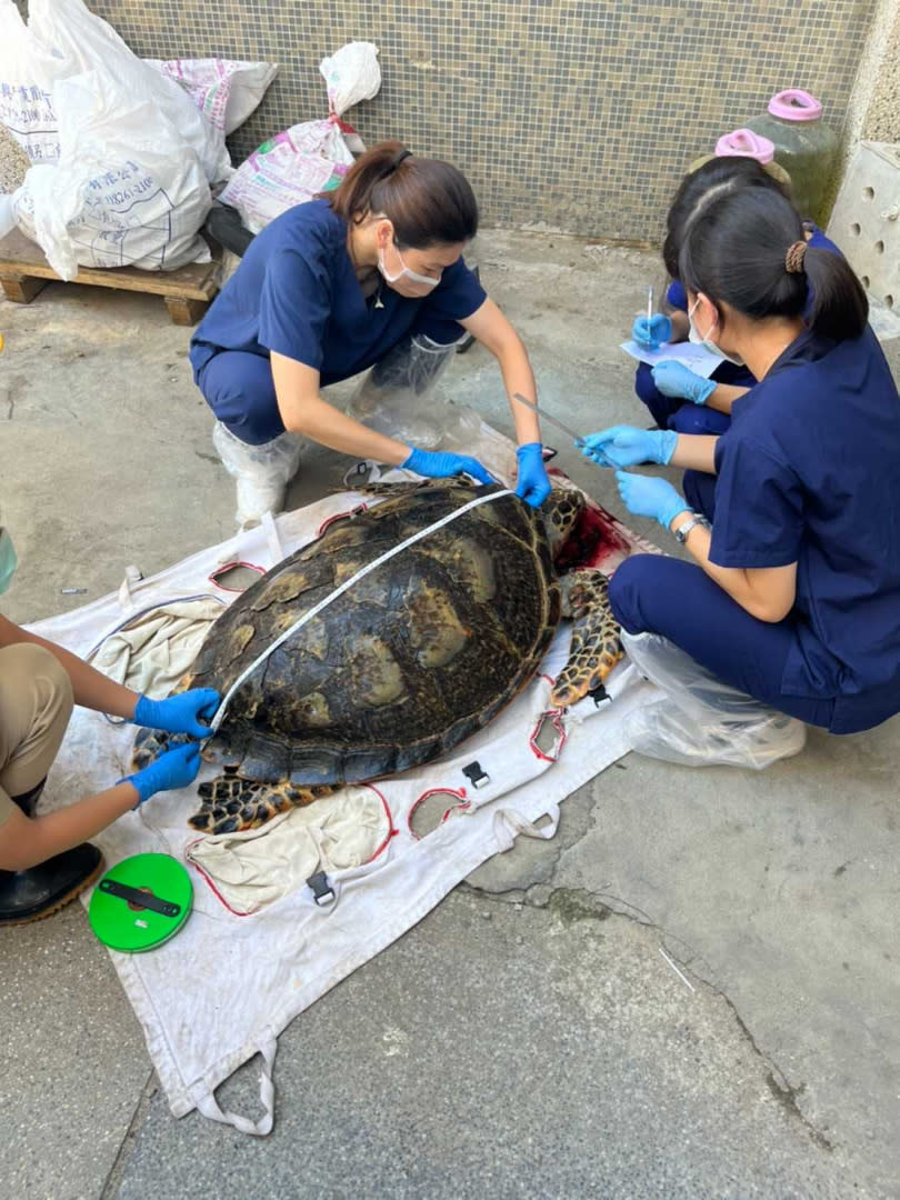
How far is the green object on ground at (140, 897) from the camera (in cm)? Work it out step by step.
Edges: (88, 903), (193, 903)
Real span ≈ 22.5 cm
Span in pixels = 193 − 88 = 105 px
Focal length ≈ 810 px
Distance = focal length × real span / span in pixels = 810 × 22.5 / 105 = 173.6 cm
